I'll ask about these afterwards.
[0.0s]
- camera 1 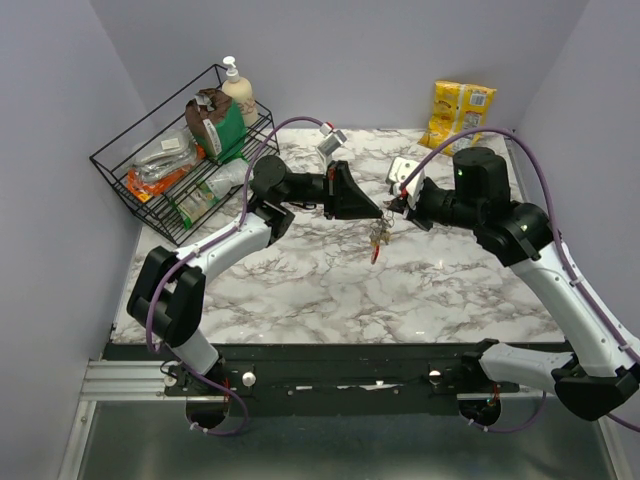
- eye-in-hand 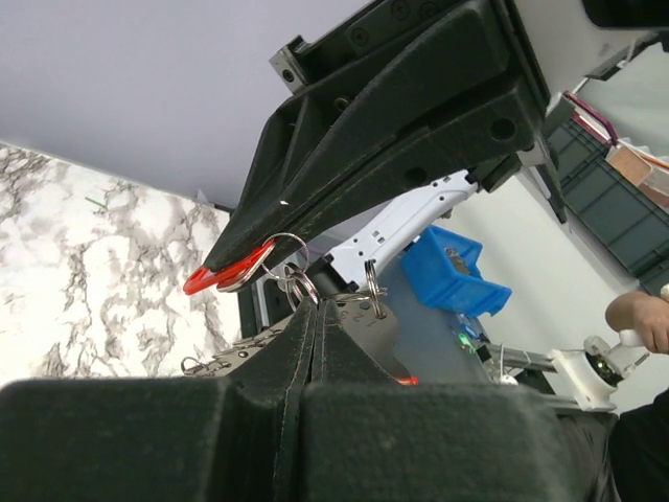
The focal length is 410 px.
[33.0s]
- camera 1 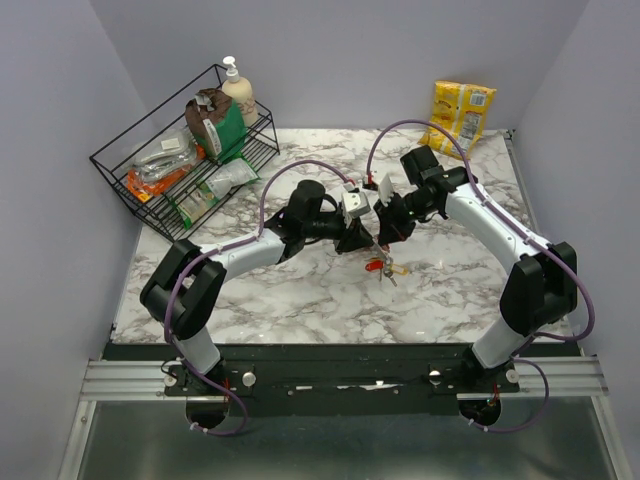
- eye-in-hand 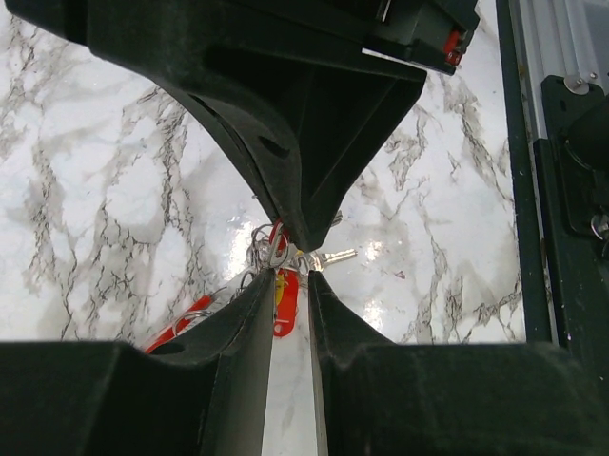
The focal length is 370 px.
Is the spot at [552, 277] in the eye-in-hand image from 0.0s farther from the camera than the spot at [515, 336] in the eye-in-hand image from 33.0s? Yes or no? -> yes
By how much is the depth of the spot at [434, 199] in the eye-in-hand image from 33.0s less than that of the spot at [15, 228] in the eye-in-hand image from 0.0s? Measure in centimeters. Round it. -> 13 cm
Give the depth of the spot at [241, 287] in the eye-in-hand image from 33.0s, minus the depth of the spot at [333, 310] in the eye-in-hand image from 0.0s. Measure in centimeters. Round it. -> 15 cm
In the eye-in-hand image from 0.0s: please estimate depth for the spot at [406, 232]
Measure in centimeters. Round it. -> roughly 49 cm
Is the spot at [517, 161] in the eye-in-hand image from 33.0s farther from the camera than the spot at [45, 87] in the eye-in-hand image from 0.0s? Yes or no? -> no
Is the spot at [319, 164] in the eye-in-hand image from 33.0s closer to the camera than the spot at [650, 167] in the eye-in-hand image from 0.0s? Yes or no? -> yes
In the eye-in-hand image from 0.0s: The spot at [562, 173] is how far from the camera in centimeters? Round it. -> roughly 235 cm
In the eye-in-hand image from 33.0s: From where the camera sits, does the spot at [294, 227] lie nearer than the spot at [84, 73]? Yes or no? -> yes
